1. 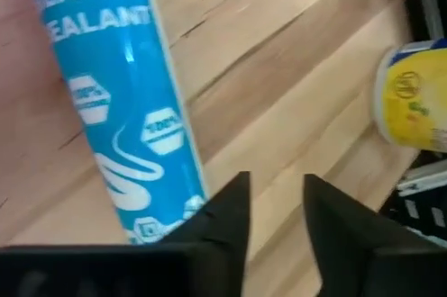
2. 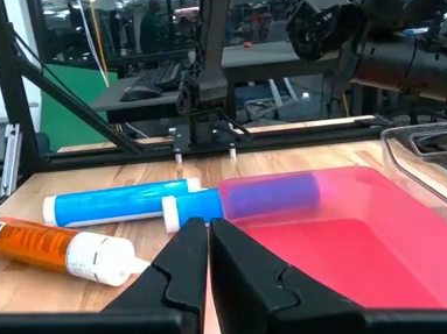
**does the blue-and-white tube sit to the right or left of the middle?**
Left

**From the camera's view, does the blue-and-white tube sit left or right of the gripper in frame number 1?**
Left

